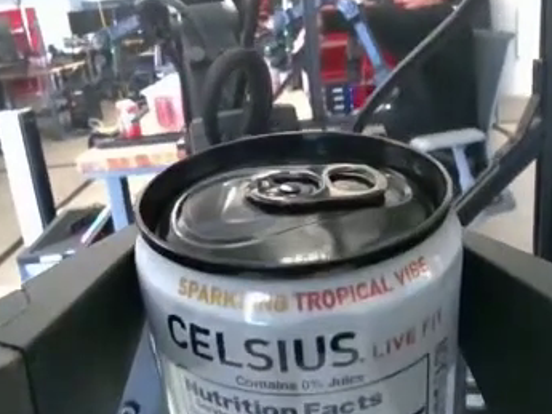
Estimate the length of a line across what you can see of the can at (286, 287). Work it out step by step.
True size: about 5.0 cm
Opposite edges: (141, 287), (458, 287)
Apparent size = 458 - 141 = 317 px
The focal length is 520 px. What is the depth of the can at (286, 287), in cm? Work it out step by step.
Distance = focal length * true size / apparent size = 520 * 5.0 / 317 = 8.2 cm
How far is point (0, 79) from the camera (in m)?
4.771
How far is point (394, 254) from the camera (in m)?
0.076
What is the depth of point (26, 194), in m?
2.507
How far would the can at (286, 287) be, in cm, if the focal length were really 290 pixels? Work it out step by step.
Distance = focal length * true size / apparent size = 290 * 5.0 / 317 = 4.6 cm
